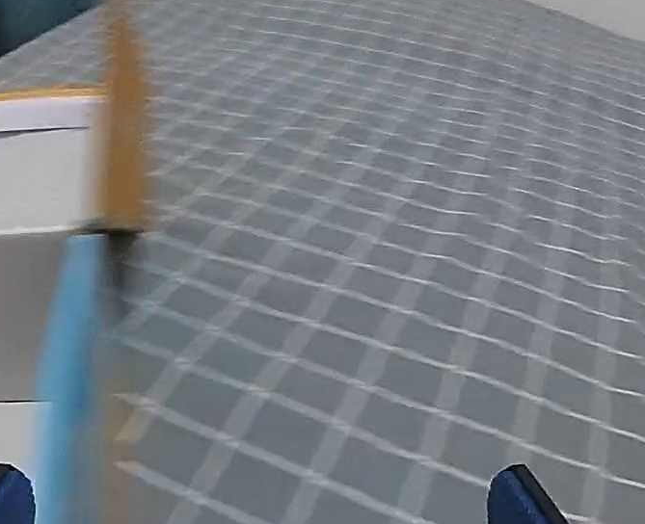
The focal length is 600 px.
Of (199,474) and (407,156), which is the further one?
(407,156)

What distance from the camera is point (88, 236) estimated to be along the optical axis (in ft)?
0.77

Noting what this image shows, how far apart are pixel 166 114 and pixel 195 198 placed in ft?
0.59

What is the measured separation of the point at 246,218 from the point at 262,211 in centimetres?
1.7

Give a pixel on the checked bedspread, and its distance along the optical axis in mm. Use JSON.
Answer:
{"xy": [494, 262], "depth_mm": 459}

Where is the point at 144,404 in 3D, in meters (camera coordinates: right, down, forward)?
(-0.099, 0.079, 0.314)

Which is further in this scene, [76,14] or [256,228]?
[76,14]

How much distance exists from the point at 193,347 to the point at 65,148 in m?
0.21

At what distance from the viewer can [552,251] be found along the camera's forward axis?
48.0 centimetres

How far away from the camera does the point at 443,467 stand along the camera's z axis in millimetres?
301

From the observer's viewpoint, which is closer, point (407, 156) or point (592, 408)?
point (592, 408)

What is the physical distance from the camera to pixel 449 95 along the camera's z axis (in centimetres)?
71.3

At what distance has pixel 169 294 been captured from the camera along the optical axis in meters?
0.40

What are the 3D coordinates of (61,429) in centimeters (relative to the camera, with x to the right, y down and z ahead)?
(-8.0, 5.1, 16.6)

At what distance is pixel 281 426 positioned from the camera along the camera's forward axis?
311mm

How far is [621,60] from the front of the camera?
81.9cm

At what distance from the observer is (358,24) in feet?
2.74

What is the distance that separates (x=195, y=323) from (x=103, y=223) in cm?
13.4
